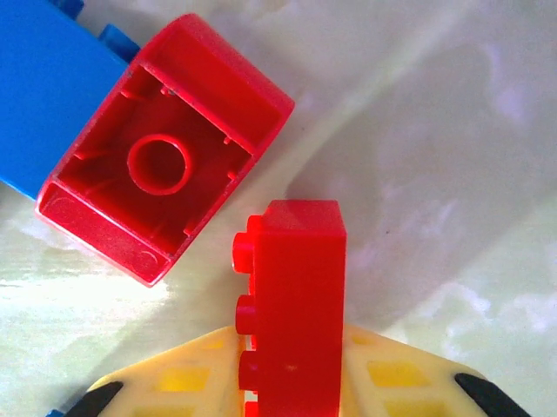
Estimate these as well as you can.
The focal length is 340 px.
How far is the surface at (259,278) from where the picture was taken? A rough figure will do.

7 centimeters.

Is the separation between the surface at (532,175) and the camera under 16 centimeters? Return a boolean.

True

So how far is the surface at (259,278) from the surface at (479,140)? A rough figure will do.

8 centimeters.

From this vantage point, how far off is the surface at (479,140)? A rough figure will do.

10 centimeters.

Of the two, the surface at (157,105) and the surface at (460,106), which one is farther back?

The surface at (460,106).

I need to know which is nearer the camera, the surface at (444,115) or the surface at (120,208).

The surface at (120,208).

Determine the distance from the surface at (460,106) to the surface at (157,105). A rough figure will do.

9 centimeters.

need distance the surface at (120,208) to the surface at (532,175)
A rough figure will do.

12 centimeters.

